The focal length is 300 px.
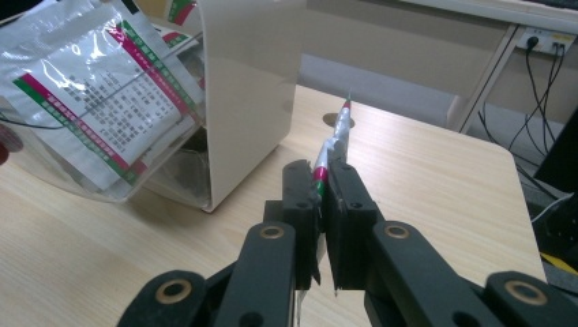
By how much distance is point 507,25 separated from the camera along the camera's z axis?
3.953 feet

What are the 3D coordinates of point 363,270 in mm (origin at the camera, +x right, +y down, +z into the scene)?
(20, 28, 78)

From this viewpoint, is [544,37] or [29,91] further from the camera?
[544,37]

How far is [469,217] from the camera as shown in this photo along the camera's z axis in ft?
1.029

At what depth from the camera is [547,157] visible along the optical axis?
1.258 metres

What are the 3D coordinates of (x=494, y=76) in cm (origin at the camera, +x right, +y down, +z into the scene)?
(91.3, -38.3, 130.5)

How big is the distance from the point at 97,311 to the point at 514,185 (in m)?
0.451

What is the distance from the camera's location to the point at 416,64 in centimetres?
141.7

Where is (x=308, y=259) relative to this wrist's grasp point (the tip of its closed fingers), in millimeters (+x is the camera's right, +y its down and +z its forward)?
(-3, 19, -33)

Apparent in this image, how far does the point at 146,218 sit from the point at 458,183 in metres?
0.348

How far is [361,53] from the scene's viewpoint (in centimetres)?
149.7

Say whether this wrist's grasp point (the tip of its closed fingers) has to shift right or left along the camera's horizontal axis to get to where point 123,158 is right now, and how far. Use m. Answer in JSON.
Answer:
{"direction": "left", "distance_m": 0.095}

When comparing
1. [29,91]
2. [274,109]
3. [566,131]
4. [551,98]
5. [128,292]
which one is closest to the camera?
[29,91]

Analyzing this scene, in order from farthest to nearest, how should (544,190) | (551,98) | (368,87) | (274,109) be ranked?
(368,87)
(544,190)
(551,98)
(274,109)

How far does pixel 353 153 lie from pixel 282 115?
0.115m

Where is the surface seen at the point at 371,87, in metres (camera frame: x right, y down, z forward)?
(0.578, -0.526, 2.063)

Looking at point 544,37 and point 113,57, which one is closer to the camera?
point 113,57

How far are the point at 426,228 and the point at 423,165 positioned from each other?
0.111 metres

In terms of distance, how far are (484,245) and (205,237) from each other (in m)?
0.264

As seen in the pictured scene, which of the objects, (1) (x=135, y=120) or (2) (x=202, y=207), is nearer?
(1) (x=135, y=120)

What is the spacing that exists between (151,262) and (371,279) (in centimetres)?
21.0

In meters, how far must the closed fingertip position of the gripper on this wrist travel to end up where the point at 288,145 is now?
0.271

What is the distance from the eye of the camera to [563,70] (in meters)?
1.245

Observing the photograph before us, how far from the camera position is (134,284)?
21.8 centimetres

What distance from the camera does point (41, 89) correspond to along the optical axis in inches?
5.21

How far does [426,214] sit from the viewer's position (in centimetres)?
31.0

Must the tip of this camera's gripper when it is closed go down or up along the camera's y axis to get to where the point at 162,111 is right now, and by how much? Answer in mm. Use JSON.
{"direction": "up", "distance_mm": 36}
